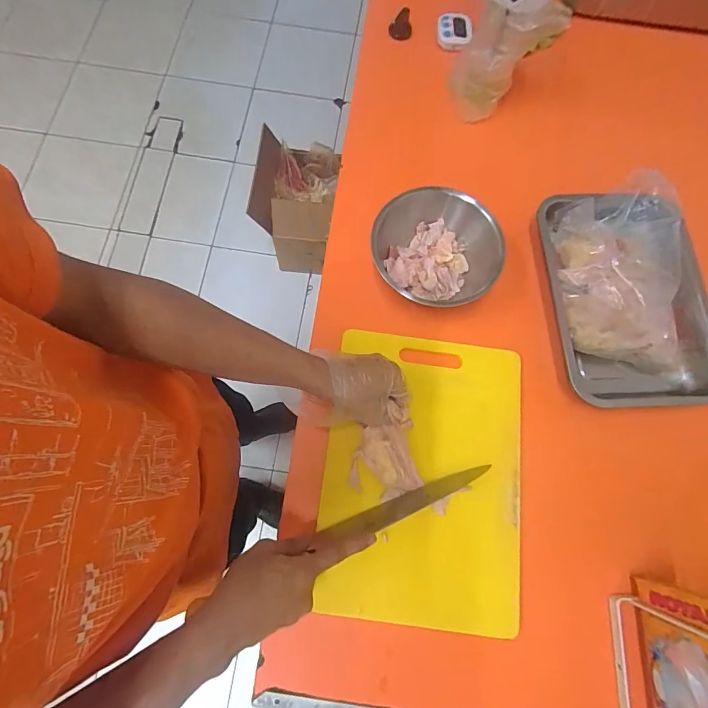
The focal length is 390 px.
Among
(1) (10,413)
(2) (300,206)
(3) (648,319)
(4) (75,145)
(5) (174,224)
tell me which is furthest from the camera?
(4) (75,145)

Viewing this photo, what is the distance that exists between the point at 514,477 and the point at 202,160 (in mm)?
1751

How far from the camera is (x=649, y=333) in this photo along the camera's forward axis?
0.543 m

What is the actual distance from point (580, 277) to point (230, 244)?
1.310 m

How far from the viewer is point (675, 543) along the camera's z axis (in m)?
0.539

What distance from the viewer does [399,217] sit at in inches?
22.28

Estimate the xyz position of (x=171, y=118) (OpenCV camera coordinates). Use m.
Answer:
(-0.802, -1.030, 1.712)

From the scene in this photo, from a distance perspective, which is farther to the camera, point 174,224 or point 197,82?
point 197,82

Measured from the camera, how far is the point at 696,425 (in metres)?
0.577

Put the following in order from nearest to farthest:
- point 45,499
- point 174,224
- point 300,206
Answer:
point 45,499, point 300,206, point 174,224

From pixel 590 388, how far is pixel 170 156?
5.977 ft

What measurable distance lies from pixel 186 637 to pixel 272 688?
170 mm

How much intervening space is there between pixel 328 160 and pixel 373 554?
1.270m

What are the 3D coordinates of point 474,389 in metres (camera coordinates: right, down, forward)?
(0.163, 0.050, 0.532)

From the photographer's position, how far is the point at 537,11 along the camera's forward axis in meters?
0.559

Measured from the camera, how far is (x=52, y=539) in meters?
0.235

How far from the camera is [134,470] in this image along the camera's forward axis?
1.007ft

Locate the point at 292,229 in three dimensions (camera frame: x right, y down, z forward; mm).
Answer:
(-203, -404, 1278)

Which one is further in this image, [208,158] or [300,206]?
[208,158]

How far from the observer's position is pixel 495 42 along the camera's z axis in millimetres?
607

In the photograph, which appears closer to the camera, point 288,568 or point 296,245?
point 288,568

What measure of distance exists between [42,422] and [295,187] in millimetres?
1309

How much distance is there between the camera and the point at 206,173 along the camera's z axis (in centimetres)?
165.4
